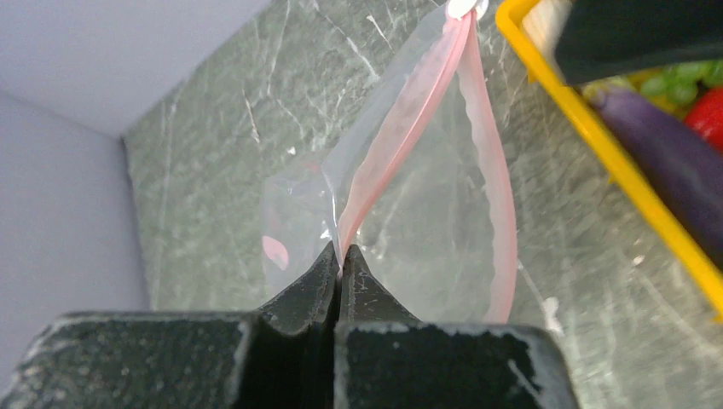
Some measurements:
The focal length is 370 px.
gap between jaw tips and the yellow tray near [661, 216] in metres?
~0.242 m
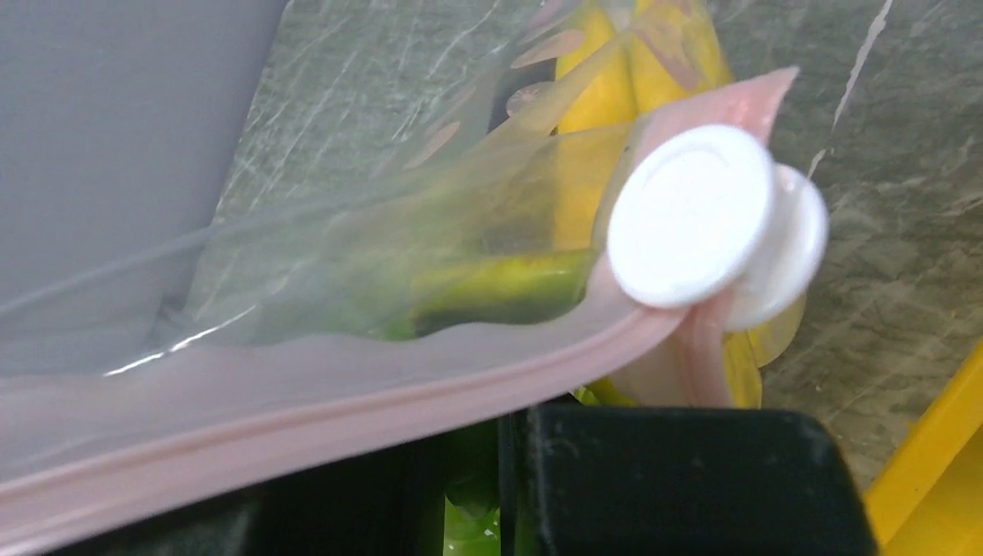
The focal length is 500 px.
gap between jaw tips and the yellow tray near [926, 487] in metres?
~0.165 m
